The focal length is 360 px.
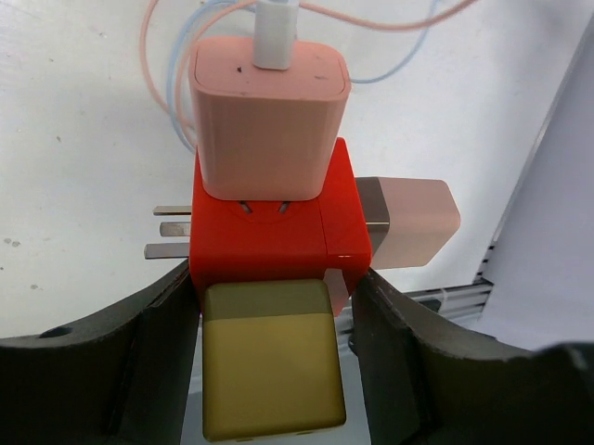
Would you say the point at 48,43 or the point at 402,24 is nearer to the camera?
the point at 48,43

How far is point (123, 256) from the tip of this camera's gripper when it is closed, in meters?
0.214

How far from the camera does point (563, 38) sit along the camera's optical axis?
1.780 feet

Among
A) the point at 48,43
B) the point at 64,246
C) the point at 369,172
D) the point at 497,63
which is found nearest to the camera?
the point at 48,43

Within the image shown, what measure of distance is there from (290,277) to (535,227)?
73.4 centimetres

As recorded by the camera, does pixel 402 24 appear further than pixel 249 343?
Yes

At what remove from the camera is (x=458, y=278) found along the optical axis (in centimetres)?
66.7

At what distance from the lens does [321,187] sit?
125 mm

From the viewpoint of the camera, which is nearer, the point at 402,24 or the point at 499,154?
the point at 402,24

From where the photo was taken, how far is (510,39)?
47.5cm

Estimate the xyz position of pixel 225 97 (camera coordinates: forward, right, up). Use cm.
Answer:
(8.6, -1.7, 3.0)

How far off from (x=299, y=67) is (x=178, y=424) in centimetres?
11.1

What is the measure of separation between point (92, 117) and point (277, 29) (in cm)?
22.5

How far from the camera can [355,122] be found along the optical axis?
390mm

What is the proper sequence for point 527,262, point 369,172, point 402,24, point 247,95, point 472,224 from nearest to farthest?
point 247,95 → point 402,24 → point 369,172 → point 472,224 → point 527,262

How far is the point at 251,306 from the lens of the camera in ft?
0.375

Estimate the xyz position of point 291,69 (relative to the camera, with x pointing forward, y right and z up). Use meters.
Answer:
(0.094, -0.001, 0.040)

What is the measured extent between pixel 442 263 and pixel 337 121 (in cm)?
57.4

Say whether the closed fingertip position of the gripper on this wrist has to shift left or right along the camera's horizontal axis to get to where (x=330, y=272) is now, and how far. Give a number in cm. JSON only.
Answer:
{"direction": "right", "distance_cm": 1.8}

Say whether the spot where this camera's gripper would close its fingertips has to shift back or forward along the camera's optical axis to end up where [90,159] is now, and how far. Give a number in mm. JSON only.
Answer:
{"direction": "forward", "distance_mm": 118}

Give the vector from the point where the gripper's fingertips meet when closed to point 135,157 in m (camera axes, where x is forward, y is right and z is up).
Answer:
(0.134, -0.120, 0.071)

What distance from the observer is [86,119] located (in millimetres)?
256

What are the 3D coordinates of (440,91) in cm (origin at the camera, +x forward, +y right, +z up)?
(44.2, 17.7, 16.4)

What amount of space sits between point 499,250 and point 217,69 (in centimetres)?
79.3

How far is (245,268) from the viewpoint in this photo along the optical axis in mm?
114

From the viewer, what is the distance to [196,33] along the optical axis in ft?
0.893

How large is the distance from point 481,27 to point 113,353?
52.2 cm
